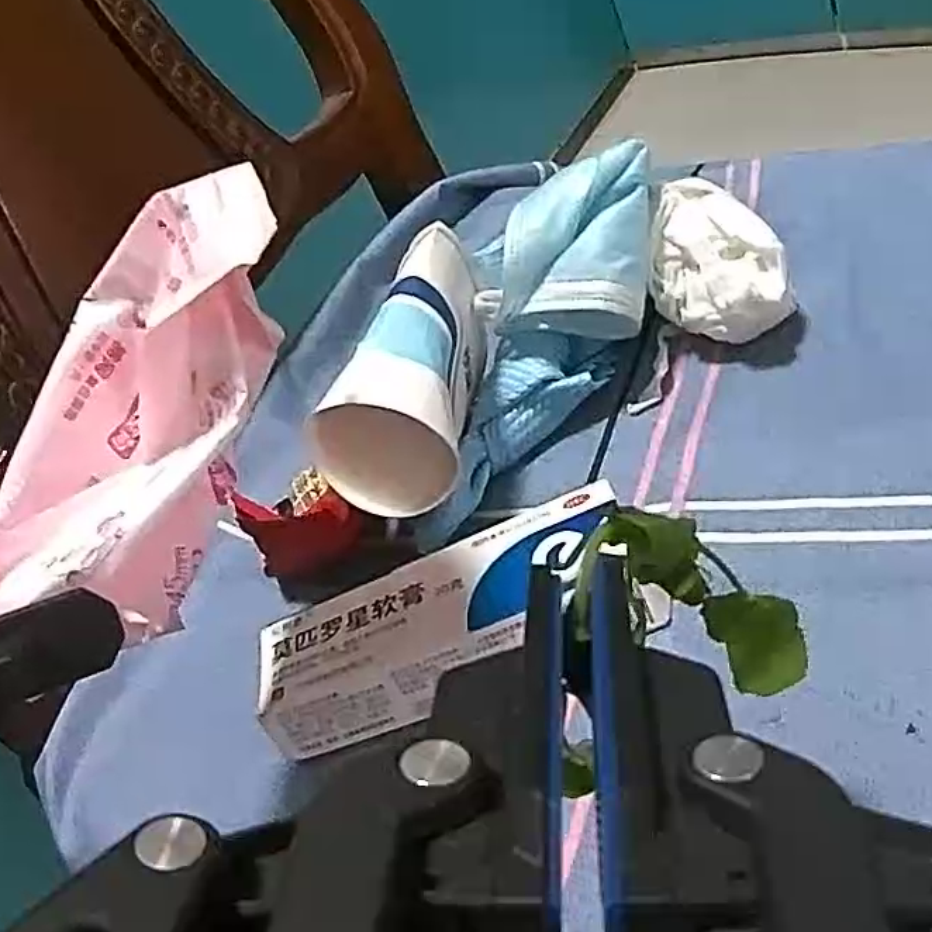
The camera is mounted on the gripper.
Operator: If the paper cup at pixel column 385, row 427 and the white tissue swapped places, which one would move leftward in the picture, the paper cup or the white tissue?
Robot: the white tissue
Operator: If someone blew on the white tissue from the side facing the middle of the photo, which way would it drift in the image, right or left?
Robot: right
